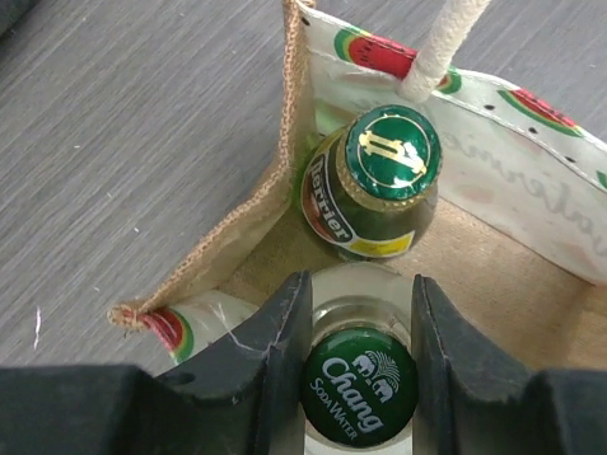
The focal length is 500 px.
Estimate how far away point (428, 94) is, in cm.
18.2
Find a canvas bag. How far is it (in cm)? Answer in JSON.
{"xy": [570, 259], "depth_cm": 28.2}
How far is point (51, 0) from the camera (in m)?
0.306
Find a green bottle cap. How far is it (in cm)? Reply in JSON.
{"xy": [358, 388], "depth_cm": 10.9}
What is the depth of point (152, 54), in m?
0.309
